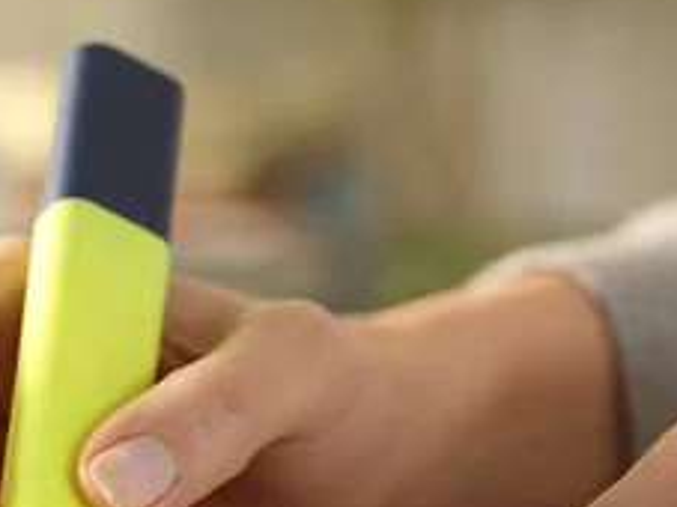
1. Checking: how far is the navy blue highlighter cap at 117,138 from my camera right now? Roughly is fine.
77 centimeters
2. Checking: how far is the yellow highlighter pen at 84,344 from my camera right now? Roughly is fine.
75 centimeters
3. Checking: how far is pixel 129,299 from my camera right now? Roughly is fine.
76 centimeters
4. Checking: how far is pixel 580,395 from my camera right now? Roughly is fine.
91 centimeters
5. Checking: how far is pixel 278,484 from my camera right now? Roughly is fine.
84 centimeters
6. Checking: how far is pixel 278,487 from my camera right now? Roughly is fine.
84 centimeters
